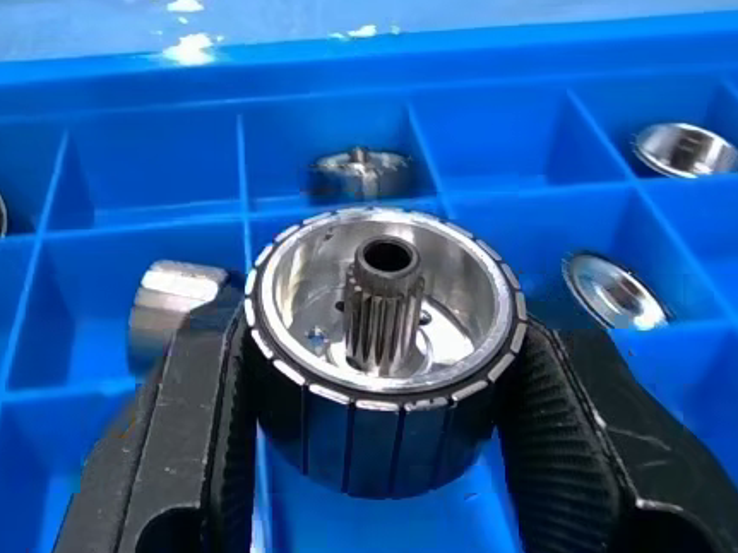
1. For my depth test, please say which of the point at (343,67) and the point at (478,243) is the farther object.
point at (343,67)
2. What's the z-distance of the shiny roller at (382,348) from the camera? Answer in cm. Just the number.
8.3
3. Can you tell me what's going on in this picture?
A black gripper holds a round metal part with a toothed central post above a blue divided tray containing other shiny metal pieces.
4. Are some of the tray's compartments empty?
Yes, some are empty
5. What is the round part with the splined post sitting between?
Two black gripper fingers
